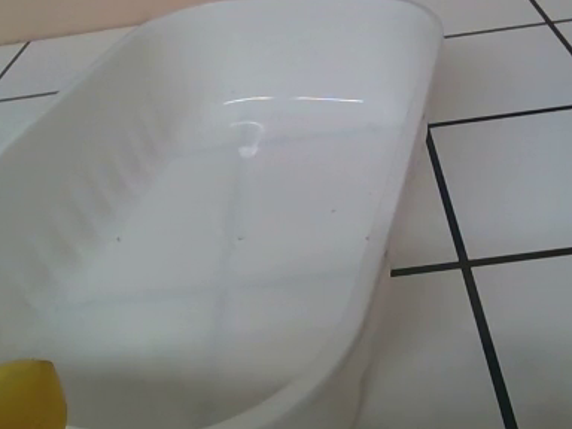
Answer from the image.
Q1. how much distance between gripper fingers and the white container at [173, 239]
[metres]
A1. 0.196 m.

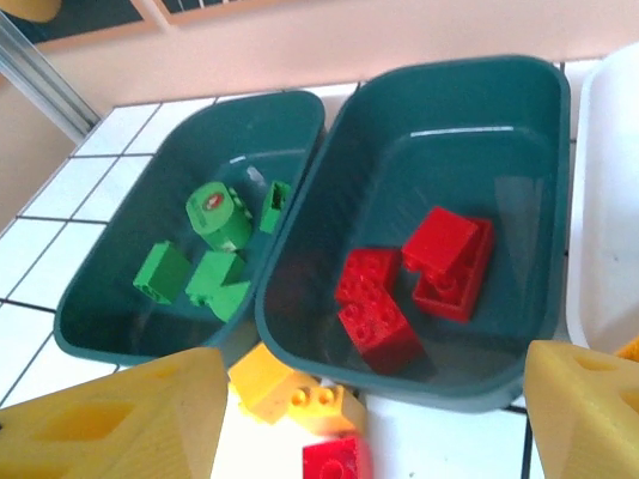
Q2. how much distance between gripper fingers and the red lego at [345, 458]
[metres]
A2. 0.181 m.

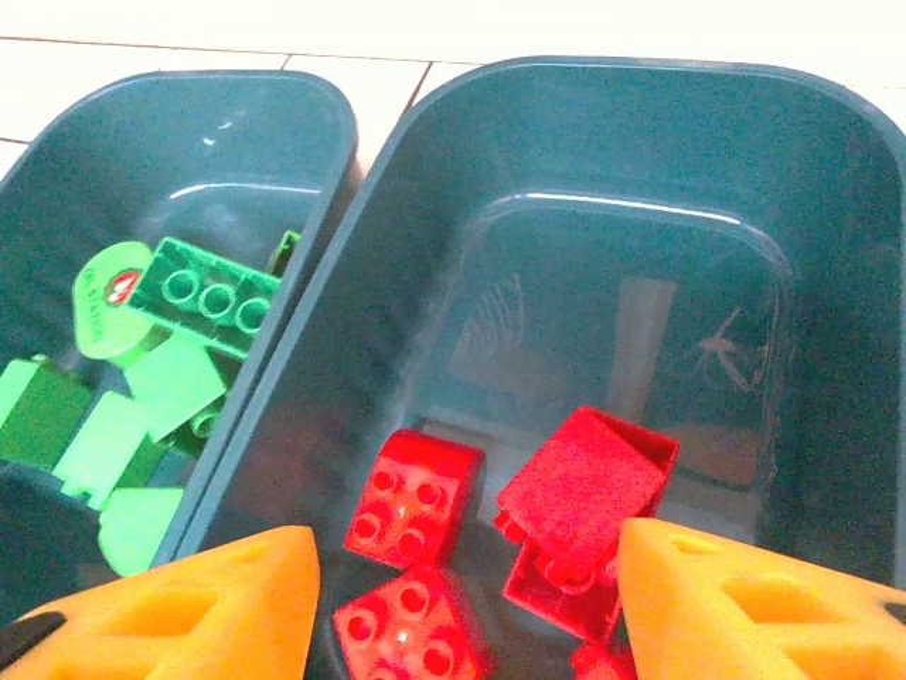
Q3. how much distance between gripper fingers and the red lego at [406, 520]
[metres]
A3. 0.093 m.

